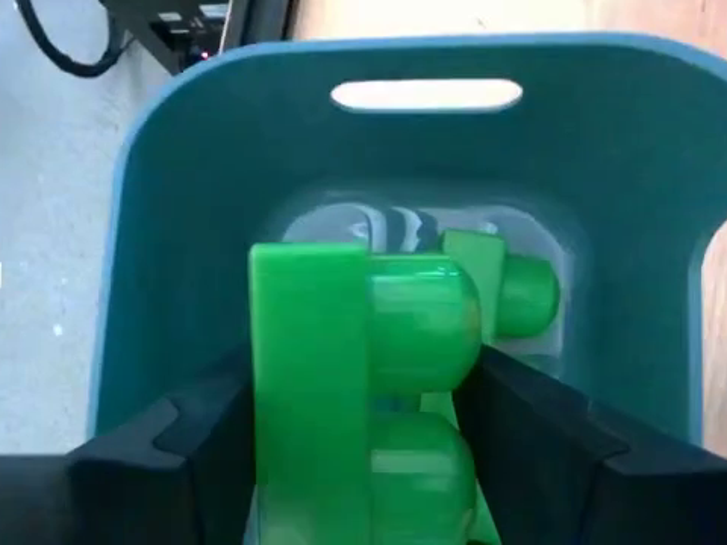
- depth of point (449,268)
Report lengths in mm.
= 88
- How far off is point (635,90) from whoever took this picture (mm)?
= 111
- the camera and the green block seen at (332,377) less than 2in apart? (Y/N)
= N
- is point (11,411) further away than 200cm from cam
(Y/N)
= N
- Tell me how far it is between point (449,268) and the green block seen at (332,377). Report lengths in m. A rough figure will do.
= 0.03
